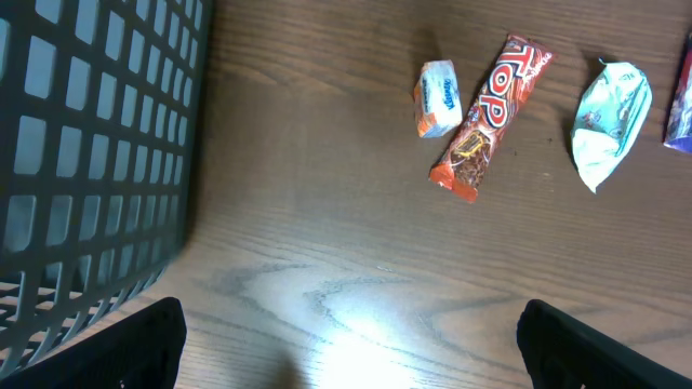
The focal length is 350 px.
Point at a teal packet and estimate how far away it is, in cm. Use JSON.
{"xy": [616, 98], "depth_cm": 31.7}
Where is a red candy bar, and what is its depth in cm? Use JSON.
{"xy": [457, 172], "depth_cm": 34.0}
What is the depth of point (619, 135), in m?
0.310
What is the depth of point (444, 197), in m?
0.361
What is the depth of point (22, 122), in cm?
14.7
